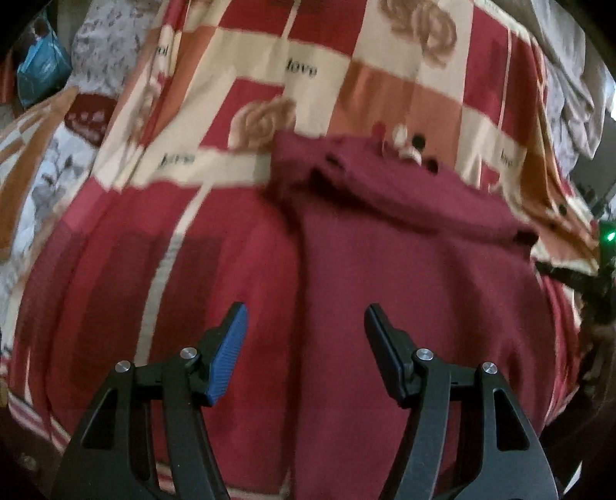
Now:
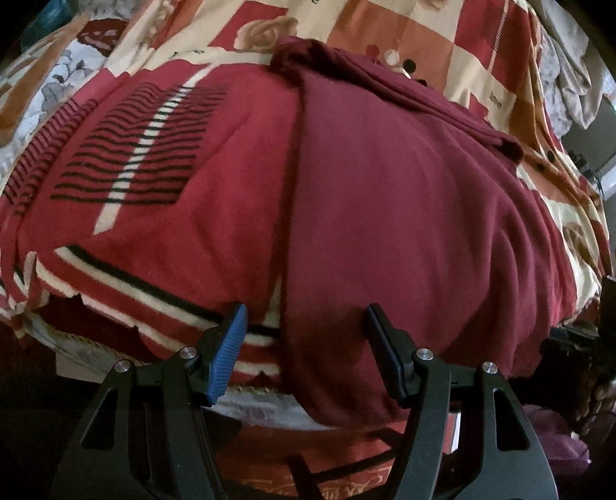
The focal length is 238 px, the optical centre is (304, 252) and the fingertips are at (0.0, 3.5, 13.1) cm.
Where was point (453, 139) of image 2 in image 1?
[467, 262]
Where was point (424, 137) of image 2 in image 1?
[436, 270]
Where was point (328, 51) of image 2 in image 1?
[330, 175]
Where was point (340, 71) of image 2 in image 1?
[345, 198]
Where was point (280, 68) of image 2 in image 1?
[278, 198]
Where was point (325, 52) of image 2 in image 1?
[327, 177]
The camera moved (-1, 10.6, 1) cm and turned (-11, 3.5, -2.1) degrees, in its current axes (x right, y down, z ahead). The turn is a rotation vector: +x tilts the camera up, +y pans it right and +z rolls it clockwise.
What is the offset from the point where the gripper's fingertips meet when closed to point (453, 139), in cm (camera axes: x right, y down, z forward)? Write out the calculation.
Same point in image 1: (467, 262)
Lens distortion: too large to triangulate
Depth: about 20.4 cm
Right of the camera: about 16.5 cm
Down from the camera: about -12.5 cm
From the fingertips = (right, down, depth) - fingertips = (16.5, -12.5, 20.4) - (0.0, 3.5, 13.1) = (16.5, -16.0, 7.3) cm
Between the fingers? no
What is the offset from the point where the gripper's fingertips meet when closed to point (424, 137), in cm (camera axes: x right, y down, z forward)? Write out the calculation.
Same point in image 1: (436, 270)
Lens distortion: too large to triangulate
Depth: about 19.7 cm
Right of the camera: about 12.0 cm
Down from the camera: about -11.5 cm
From the fingertips = (right, down, depth) - fingertips = (12.0, -11.5, 19.7) - (0.0, 3.5, 13.1) = (12.0, -15.0, 6.6) cm
Between the fingers? no
